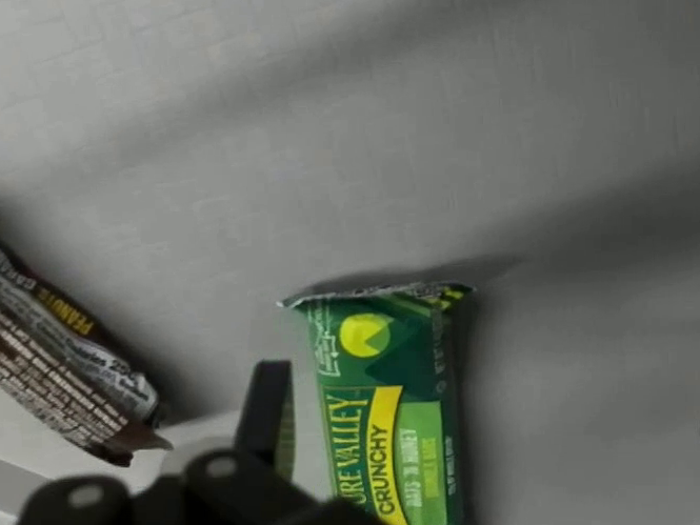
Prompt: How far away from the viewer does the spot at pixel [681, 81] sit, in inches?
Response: It's about 8.1 in away.

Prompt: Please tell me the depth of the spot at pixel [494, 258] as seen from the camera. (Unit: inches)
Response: Depth: 9.0 in.

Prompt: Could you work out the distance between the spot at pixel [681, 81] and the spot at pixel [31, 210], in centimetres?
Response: It comes to 18.7 cm.

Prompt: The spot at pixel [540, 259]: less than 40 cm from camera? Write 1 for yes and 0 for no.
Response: 1

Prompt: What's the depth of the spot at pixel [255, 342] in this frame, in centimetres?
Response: Around 24.7 cm.

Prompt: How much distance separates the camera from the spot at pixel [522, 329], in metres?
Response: Looks like 0.240 m.

